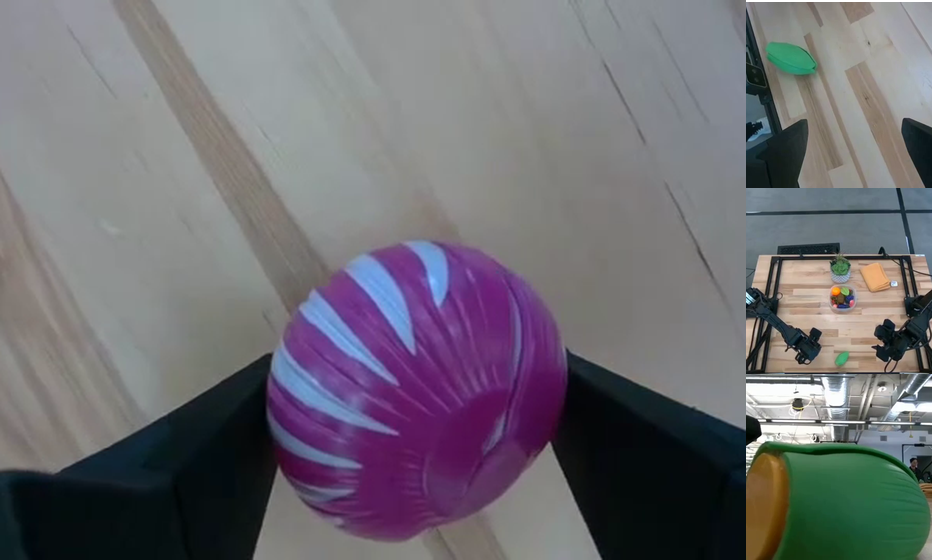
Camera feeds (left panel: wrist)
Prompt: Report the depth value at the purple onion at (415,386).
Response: 0.08 m

